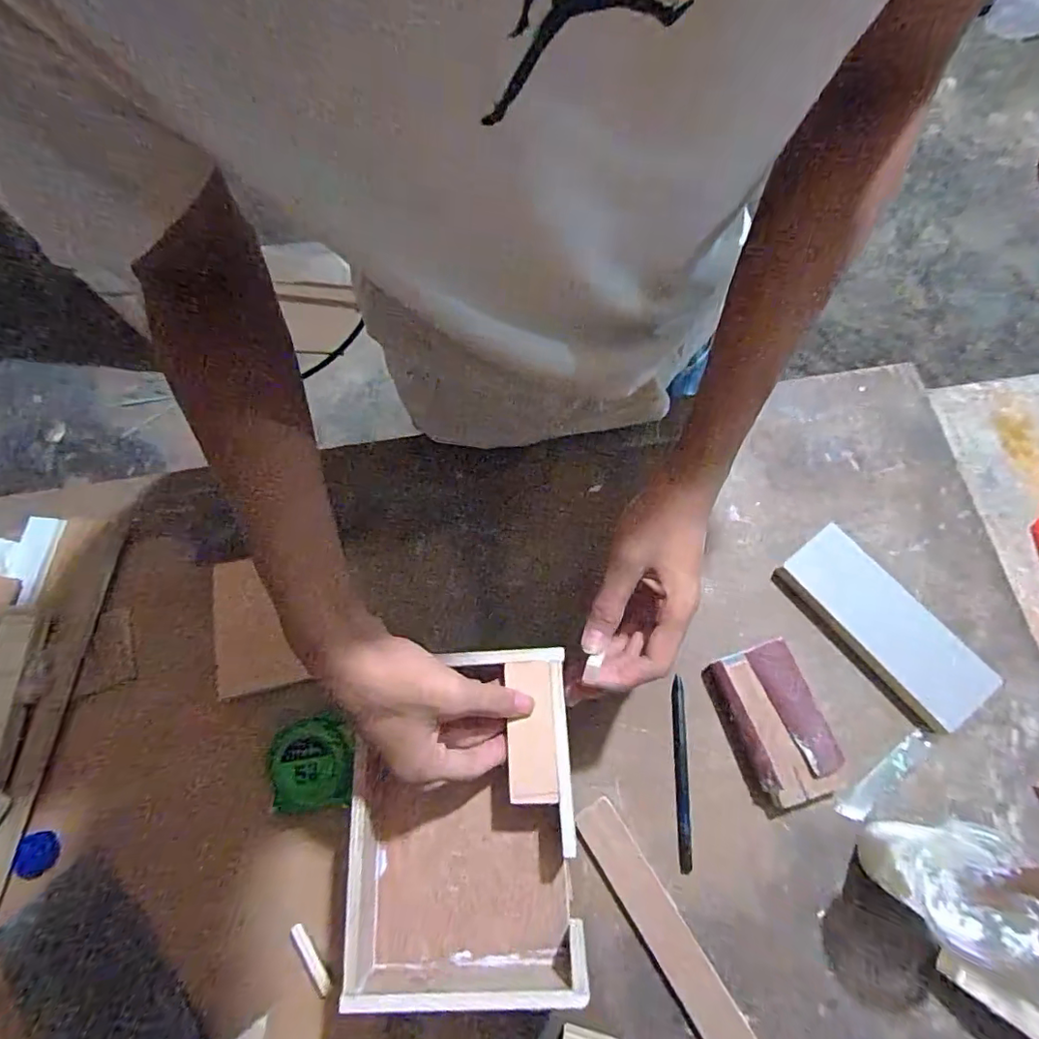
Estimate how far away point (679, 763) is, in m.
0.424
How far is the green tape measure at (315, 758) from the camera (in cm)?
42.8
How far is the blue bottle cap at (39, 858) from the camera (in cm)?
43.7
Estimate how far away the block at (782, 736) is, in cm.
43.0
